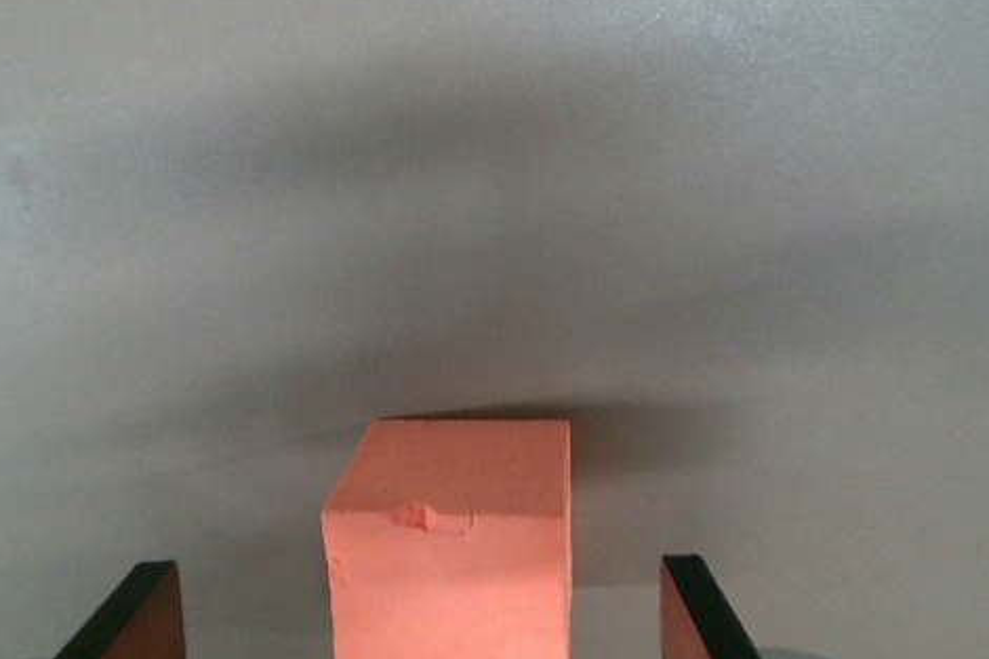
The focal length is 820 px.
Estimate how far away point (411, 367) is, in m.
0.25
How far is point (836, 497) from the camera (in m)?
0.25
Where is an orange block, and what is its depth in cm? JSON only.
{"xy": [451, 590], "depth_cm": 21.3}
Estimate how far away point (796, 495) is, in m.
0.25
